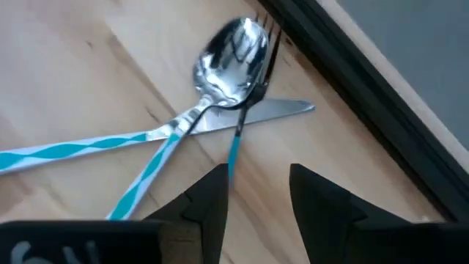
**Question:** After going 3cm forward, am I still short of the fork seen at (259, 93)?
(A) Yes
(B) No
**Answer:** (A) Yes

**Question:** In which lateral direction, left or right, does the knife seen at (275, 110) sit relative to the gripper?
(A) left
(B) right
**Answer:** (B) right

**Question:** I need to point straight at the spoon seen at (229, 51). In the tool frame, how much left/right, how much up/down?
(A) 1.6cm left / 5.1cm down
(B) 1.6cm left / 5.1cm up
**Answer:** (B) 1.6cm left / 5.1cm up

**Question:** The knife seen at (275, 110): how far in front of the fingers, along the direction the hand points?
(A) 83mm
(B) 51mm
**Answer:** (B) 51mm

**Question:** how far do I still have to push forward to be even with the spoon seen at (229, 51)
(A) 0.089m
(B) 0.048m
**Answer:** (B) 0.048m

